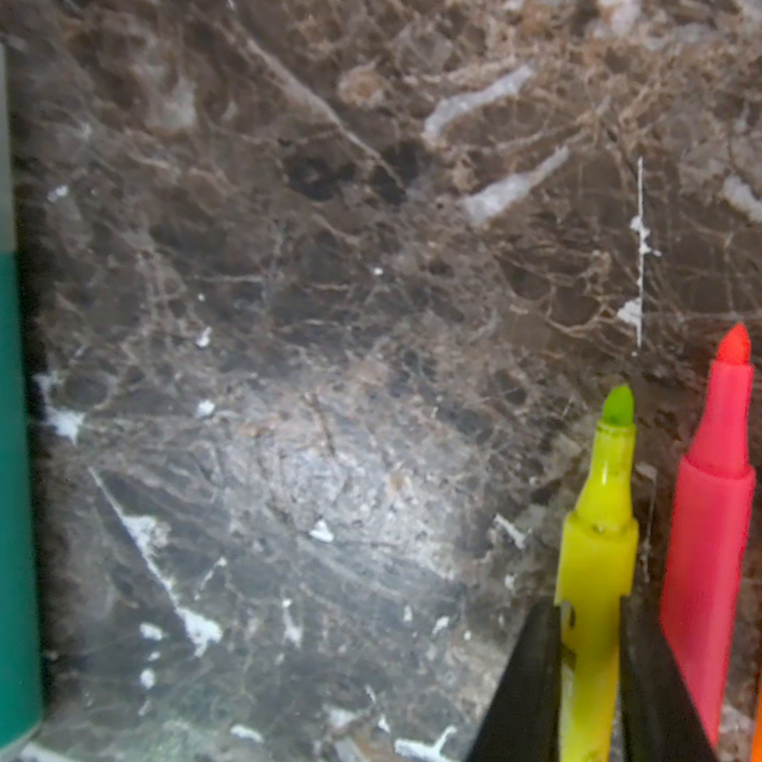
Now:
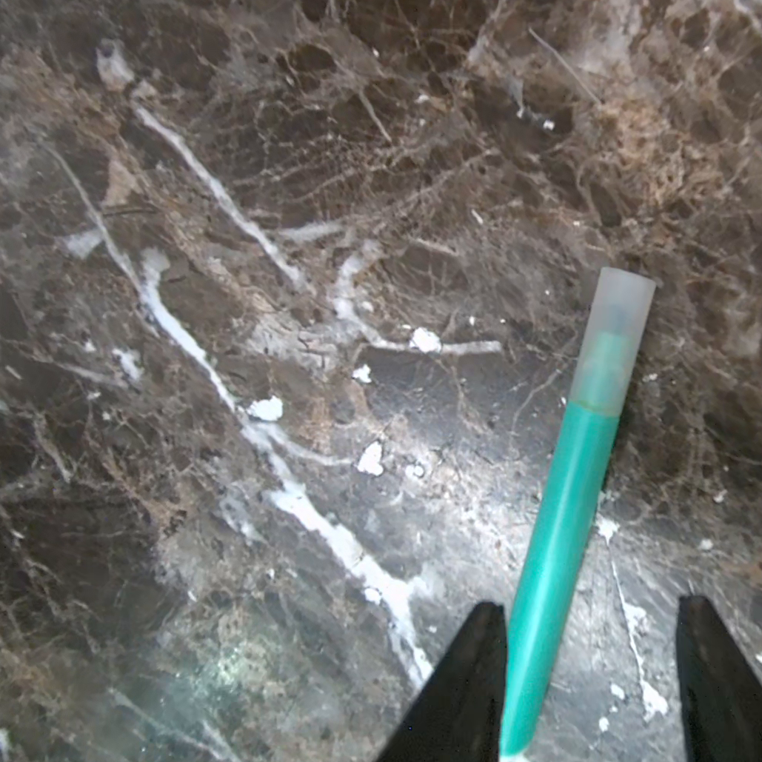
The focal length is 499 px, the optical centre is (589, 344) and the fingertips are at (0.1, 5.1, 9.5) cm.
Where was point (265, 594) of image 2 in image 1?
out of view
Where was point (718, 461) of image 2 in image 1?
[188, 290]
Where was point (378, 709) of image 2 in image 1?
out of view
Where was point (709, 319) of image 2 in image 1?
[114, 87]
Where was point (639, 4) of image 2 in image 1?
out of view
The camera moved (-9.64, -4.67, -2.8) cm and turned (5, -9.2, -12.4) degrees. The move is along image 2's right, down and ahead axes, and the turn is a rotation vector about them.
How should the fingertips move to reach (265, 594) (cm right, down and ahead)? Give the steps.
Match in image 1: out of view, so can't triangulate
Estimated depth ≈ 16.3 cm
Right of the camera ≈ -10.6 cm
Down from the camera ≈ 7.6 cm
Offset = (right, down, depth) − fingertips = (-10.6, 7.6, 16.3) − (0.1, 5.1, 9.5) = (-10.7, 2.5, 6.8) cm
Between the fingers? no
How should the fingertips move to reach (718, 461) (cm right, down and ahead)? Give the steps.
Match in image 1: (188, 290)
Lens distortion: small
Without the rotation = (188, 290) rotated by (-5, 9.2, 12.4) degrees = (322, 270)
Parallax in x = 322 − 718 = -396 px
Pixels from centre = 322 − 589 = -267 px
Depth = (focal length × move right − pixels from centre × move ahead) ÷ parallax = (499 × (-9.64) − (-267) × (-2.8)) ÷ (-396) = (-4810.36 − 747.6) ÷ (-396) = -5557.96 ÷ (-396) = 14.0 cm
Right of the camera ≈ 3.6 cm
Down from the camera ≈ 3.1 cm
Offset = (right, down, depth) − fingertips = (3.6, 3.1, 14.0) − (0.1, 5.1, 9.5) = (3.5, -2.0, 4.5) cm
Between the fingers? no
